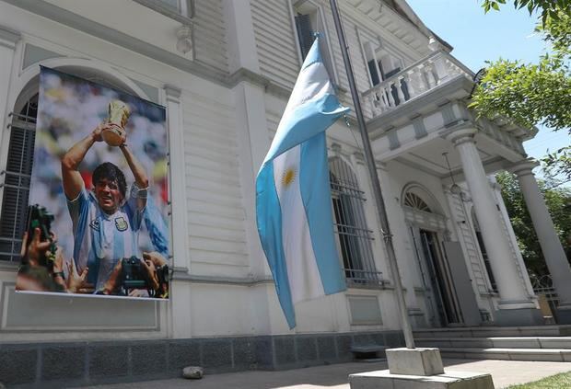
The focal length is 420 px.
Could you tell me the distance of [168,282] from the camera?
6.23 meters

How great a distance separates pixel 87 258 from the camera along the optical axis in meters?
5.46

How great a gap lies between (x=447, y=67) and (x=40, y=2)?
821cm

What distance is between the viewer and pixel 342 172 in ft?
34.7

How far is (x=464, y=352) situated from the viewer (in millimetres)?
7773

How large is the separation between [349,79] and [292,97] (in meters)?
0.74

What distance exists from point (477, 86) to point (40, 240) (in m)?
8.09

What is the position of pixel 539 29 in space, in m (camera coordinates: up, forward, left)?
(2.58, 6.62, -3.97)

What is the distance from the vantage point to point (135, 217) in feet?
20.4

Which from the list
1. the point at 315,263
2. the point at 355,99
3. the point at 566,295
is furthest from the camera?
the point at 566,295

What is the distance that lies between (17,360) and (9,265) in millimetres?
1105

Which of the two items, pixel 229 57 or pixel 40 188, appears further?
pixel 229 57

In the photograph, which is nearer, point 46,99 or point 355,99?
point 355,99

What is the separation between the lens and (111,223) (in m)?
5.88

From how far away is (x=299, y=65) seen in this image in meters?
10.6

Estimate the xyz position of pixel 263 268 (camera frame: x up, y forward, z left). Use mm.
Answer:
(-1264, 7270, 371)

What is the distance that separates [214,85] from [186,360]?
5.29 metres

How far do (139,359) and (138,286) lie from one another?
3.11ft

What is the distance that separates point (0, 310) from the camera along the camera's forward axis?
4.80 m

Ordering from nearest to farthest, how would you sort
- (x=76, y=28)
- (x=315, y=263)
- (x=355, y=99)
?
1. (x=315, y=263)
2. (x=355, y=99)
3. (x=76, y=28)

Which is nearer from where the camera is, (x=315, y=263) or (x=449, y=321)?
(x=315, y=263)

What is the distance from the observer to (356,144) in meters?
11.0

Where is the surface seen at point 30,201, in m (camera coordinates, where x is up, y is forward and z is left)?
(-0.09, 5.14, 3.09)
